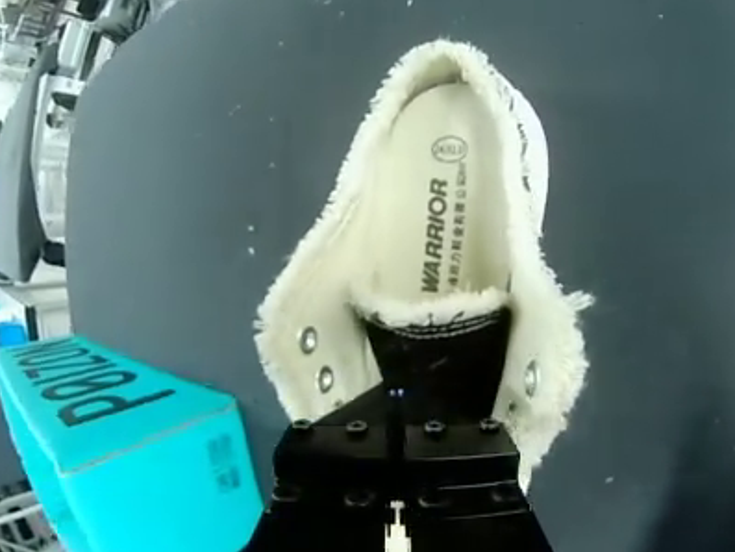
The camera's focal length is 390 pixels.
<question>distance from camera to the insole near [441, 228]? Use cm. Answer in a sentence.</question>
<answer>From the viewpoint of this photo, the insole near [441, 228] is 16.5 cm away.</answer>
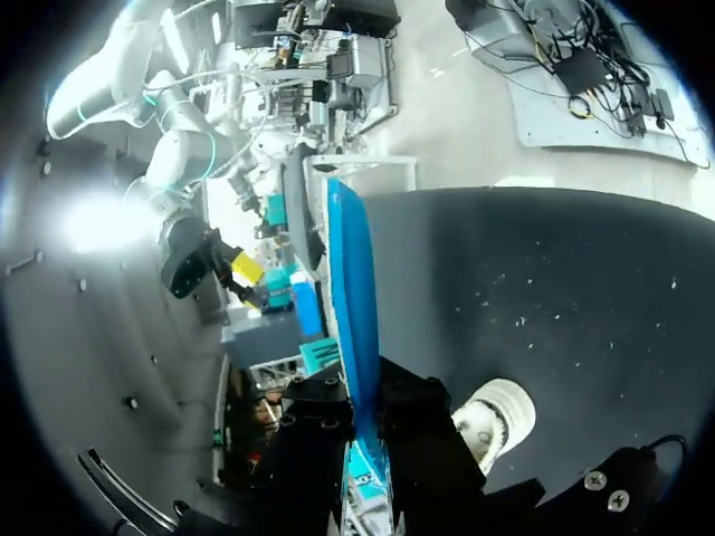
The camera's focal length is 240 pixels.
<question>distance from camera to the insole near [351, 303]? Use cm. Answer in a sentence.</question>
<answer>From the viewpoint of this photo, the insole near [351, 303] is 7.7 cm away.</answer>
